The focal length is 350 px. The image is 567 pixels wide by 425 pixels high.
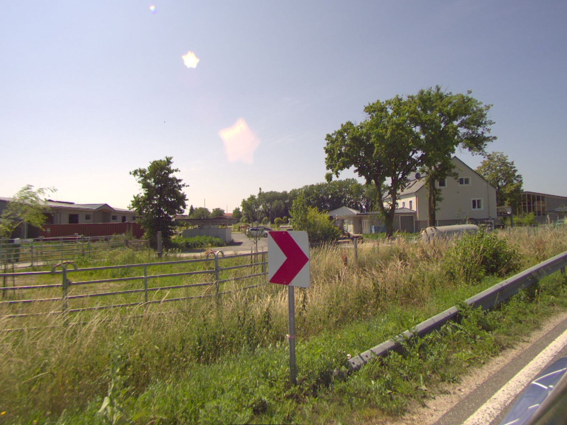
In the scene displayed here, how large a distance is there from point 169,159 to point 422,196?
1374 inches

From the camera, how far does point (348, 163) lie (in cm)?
3979

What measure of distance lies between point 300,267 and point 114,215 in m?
72.0

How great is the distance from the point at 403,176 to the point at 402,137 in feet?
17.6

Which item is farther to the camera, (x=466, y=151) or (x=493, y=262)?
(x=466, y=151)

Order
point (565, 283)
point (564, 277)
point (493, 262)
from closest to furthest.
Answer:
point (565, 283) → point (564, 277) → point (493, 262)

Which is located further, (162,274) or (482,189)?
(482,189)

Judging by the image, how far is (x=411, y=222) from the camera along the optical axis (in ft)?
171

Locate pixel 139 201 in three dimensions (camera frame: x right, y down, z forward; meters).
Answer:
(-13.70, -1.01, 32.52)

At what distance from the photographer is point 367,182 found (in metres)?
41.6

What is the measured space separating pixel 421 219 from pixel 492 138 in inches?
570

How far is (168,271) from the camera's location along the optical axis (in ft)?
58.2

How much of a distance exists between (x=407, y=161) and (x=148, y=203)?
90.7 feet

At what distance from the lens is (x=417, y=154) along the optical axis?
37967mm

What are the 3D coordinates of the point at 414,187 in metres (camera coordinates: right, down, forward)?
(19.19, -3.48, 53.23)

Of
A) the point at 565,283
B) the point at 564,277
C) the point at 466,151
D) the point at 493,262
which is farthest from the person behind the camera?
the point at 466,151

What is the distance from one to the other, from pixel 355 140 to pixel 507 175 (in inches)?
2002

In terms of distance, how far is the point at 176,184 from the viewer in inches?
1306

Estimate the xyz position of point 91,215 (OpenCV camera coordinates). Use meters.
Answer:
(-36.83, 0.59, 65.34)

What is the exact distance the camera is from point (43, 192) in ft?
41.0

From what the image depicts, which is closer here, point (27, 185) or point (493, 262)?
point (493, 262)

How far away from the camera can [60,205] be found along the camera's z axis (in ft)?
180

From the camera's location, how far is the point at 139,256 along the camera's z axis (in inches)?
802
